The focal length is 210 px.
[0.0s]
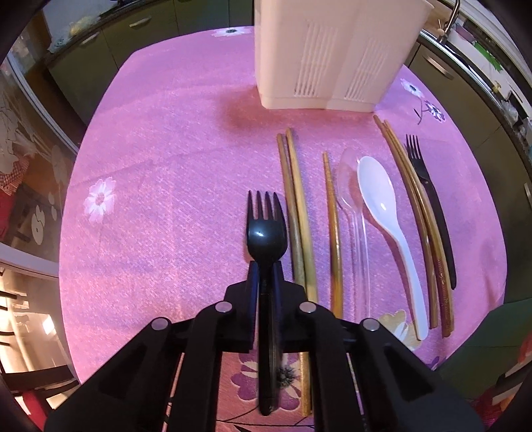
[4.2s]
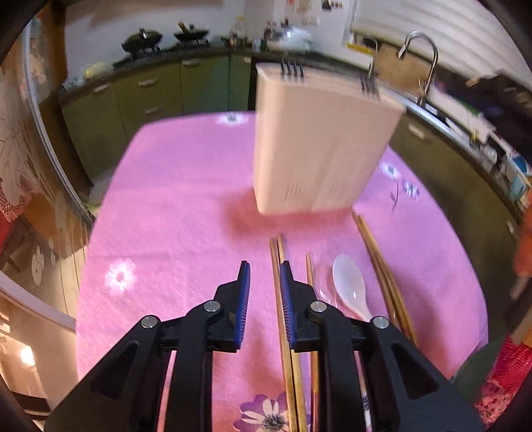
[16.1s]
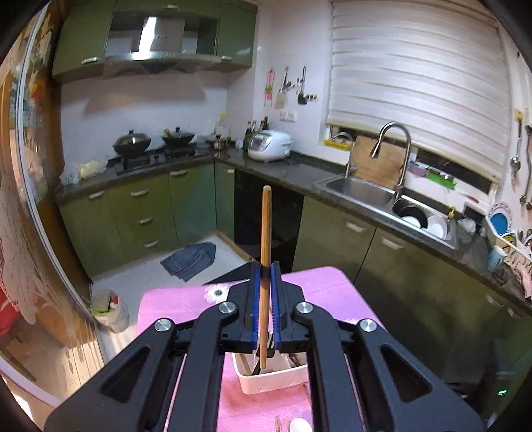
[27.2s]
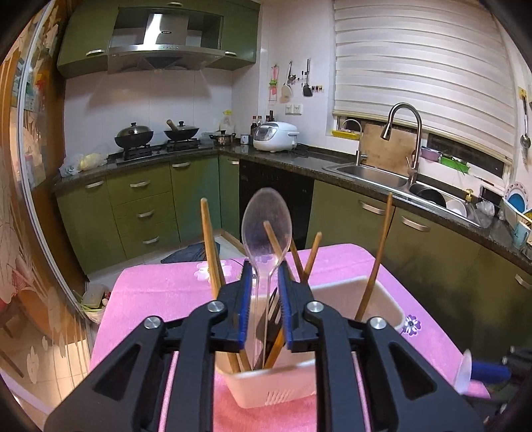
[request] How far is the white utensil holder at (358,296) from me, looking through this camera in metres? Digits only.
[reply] 0.166
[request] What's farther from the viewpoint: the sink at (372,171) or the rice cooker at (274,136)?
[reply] rice cooker
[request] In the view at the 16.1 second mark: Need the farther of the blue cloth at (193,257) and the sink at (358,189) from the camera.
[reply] blue cloth
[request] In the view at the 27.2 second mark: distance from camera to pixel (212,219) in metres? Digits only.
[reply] 1.733
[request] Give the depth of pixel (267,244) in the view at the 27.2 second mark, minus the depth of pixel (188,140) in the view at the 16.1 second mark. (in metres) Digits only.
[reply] -1.444
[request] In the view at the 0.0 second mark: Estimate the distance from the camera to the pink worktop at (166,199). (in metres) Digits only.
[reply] 0.146
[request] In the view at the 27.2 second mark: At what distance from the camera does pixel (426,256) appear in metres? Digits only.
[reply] 0.596
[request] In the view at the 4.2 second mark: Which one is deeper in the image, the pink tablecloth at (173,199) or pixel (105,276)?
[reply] pink tablecloth at (173,199)
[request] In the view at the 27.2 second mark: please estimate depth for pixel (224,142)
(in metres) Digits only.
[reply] 1.733
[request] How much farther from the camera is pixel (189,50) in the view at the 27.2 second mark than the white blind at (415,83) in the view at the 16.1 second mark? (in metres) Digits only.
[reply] 0.228
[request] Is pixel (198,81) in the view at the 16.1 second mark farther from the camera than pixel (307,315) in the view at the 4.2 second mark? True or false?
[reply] true
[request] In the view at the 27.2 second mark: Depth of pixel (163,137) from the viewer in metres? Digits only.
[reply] 1.624
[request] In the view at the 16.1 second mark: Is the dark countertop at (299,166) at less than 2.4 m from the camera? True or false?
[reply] true
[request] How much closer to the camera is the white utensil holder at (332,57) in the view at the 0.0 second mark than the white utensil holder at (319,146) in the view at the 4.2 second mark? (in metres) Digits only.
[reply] 0.052
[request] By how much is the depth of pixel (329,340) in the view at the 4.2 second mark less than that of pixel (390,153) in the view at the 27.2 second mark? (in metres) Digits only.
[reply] 0.984
